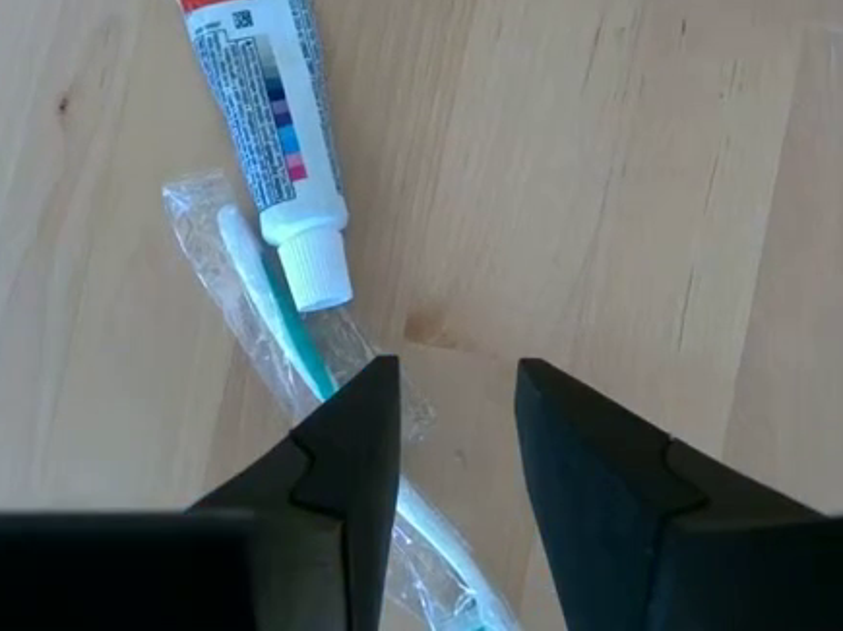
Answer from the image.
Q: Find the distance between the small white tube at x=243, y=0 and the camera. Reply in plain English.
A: The small white tube at x=243, y=0 lies at roughly 7.0 inches from the camera.
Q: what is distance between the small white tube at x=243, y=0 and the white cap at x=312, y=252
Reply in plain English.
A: In the real scene, the small white tube at x=243, y=0 and the white cap at x=312, y=252 are separated by 3.0 inches, point to point.
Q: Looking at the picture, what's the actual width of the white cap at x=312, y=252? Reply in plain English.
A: Edge to edge, the white cap at x=312, y=252 spans 0.6 inches.
